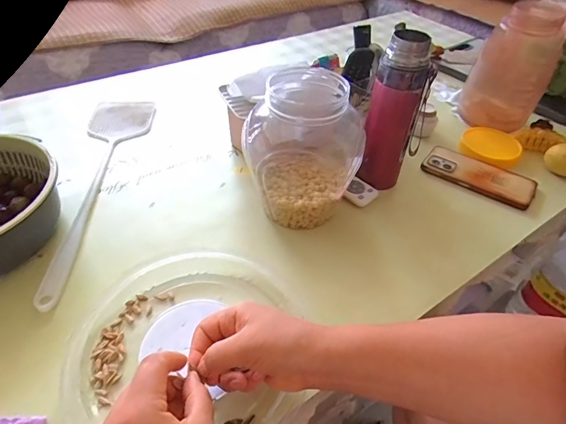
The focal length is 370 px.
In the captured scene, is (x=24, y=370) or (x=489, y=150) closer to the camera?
(x=24, y=370)

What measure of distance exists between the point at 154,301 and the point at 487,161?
0.55 metres

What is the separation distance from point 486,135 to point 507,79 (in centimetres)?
20.0

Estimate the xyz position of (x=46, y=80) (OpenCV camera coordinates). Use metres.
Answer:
(-0.651, -0.361, 1.030)

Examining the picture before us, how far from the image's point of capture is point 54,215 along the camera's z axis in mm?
497

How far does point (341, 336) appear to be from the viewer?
30.8 cm

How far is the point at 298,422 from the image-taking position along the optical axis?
0.38 m

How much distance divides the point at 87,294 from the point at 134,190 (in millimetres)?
178

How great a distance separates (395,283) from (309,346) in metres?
0.20

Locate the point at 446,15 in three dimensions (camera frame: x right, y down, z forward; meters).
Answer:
(0.593, -0.715, 1.360)

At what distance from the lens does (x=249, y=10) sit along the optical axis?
4.423ft

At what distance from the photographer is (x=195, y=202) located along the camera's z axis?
1.778 feet

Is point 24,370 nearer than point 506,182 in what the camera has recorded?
Yes

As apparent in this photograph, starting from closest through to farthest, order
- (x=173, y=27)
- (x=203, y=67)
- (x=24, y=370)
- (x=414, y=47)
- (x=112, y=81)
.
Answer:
(x=24, y=370) < (x=414, y=47) < (x=112, y=81) < (x=203, y=67) < (x=173, y=27)

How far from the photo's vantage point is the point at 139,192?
553mm

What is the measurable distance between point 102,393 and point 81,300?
0.12 metres

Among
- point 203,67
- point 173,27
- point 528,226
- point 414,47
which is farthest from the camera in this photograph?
point 173,27

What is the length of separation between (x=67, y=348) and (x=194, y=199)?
247 millimetres

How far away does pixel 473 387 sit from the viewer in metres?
0.29

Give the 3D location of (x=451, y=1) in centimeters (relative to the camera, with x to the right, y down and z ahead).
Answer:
(81.9, -102.0, 181.5)

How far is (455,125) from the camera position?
71.5 cm

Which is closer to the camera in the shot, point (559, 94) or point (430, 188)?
point (430, 188)

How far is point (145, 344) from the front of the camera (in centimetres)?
38.5
